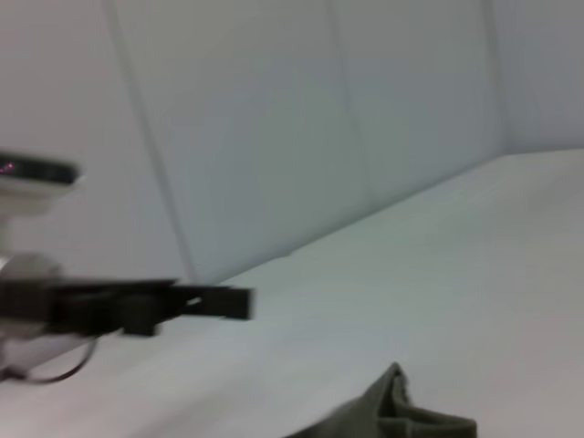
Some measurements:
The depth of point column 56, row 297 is 35.6 cm.
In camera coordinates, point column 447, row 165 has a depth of 117.6 cm.
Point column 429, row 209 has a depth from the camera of 97.9 cm.
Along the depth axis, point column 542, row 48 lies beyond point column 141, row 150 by 25.8 cm.
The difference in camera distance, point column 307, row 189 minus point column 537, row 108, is -16.0 cm.
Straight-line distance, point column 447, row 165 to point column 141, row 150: 64.3 cm.
